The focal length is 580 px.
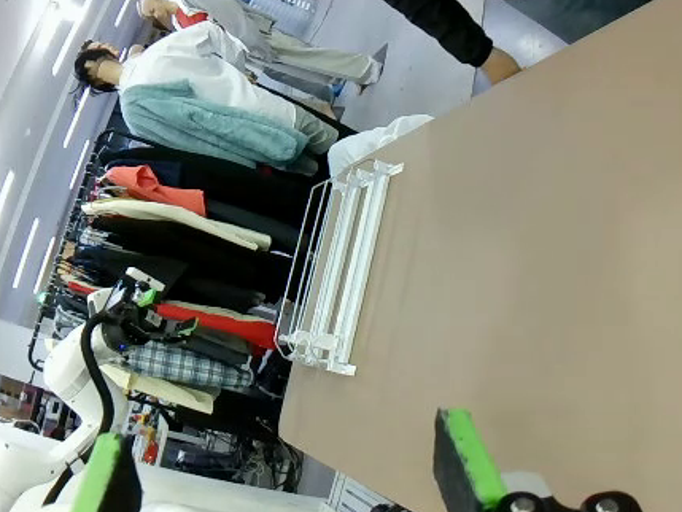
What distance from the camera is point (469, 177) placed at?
78.9 cm

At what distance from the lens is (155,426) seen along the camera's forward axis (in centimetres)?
300.4

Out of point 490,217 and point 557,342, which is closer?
point 557,342

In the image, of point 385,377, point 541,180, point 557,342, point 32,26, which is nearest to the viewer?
point 557,342

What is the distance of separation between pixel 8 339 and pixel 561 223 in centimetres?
509.7

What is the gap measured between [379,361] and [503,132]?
1.267ft

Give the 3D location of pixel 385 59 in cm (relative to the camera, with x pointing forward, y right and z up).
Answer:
(366.6, 30.7, 129.8)

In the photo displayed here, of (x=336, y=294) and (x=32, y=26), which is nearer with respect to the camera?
(x=336, y=294)

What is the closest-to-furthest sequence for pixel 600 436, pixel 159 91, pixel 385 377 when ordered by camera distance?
pixel 600 436 < pixel 385 377 < pixel 159 91

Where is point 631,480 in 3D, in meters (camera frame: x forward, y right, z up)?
(0.420, 0.248, -0.190)

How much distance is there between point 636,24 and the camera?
1.793 ft

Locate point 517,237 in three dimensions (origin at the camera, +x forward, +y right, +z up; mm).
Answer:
(664, 210, 21)

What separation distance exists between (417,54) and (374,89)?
0.52m

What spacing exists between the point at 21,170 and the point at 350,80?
113.67 inches

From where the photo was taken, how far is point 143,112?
2.09 m

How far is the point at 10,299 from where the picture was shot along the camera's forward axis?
4774mm

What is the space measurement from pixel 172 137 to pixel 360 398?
1.58 m

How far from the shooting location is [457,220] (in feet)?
2.59

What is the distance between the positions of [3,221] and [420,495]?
4.69 metres

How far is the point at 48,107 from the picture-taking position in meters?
4.45

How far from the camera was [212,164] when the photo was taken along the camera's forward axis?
2.15m

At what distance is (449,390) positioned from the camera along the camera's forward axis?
696 mm

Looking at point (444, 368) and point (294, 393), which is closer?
point (444, 368)
